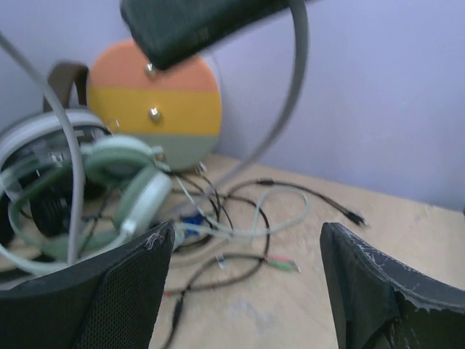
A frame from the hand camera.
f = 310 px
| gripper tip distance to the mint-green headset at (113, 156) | 0.331 m. |
